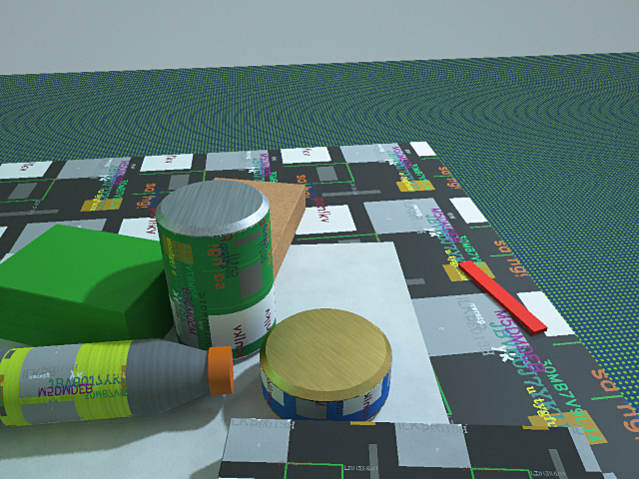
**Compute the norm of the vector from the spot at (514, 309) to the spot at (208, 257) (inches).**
roughly 9.6 inches

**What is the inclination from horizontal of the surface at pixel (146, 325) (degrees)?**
roughly 90 deg

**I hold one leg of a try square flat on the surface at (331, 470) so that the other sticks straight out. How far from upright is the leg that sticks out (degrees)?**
roughly 0 deg

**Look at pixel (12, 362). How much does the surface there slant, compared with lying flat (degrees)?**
roughly 8 deg

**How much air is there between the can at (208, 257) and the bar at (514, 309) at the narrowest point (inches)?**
roughly 6.8 inches

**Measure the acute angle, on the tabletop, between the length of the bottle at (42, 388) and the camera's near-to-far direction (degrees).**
roughly 84 deg

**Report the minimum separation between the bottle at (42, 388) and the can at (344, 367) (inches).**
roughly 0.7 inches

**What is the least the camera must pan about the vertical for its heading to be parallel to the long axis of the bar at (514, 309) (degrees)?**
roughly 22 deg

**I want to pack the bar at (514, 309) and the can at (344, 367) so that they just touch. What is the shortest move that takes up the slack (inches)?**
roughly 4.7 inches

